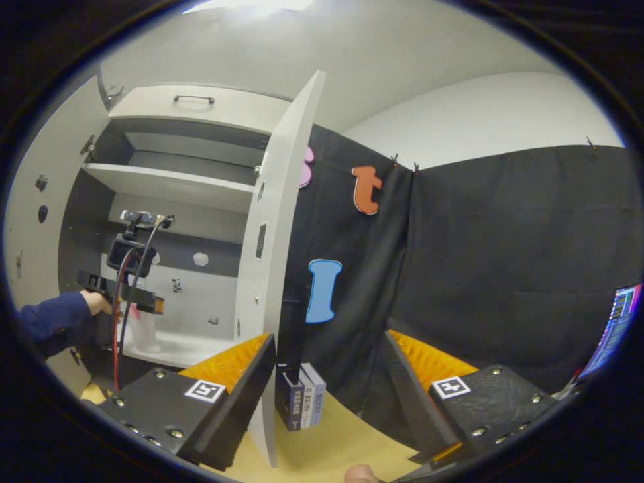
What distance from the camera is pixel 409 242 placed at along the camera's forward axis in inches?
35.17

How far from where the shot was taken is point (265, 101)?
394 mm

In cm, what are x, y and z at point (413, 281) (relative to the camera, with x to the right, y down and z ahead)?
(37.3, 18.4, 81.3)

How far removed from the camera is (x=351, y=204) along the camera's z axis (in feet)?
2.708

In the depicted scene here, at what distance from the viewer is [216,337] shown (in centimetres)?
54.3

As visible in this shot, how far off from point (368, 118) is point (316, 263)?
2.073 metres

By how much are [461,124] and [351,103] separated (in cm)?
123.6

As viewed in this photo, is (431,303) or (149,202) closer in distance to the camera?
(149,202)

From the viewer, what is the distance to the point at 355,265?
2.679 ft

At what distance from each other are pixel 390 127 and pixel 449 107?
0.619m

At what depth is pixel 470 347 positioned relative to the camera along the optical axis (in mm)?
525

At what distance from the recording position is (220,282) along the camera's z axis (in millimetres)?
575

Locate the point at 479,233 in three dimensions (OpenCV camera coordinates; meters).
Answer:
(0.567, -0.038, 0.633)

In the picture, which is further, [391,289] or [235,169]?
[391,289]

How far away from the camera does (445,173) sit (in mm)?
809

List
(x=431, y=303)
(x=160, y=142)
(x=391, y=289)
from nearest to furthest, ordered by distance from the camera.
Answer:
(x=160, y=142) → (x=431, y=303) → (x=391, y=289)

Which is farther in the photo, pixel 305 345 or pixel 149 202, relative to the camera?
pixel 305 345

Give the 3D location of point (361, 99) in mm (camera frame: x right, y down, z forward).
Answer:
(379, -1607, 1698)

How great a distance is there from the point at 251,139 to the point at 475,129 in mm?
1302

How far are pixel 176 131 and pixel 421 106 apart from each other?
1.809 meters

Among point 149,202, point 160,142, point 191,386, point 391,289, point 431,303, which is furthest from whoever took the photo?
point 391,289

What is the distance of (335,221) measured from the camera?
31.23 inches

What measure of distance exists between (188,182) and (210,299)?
384 mm
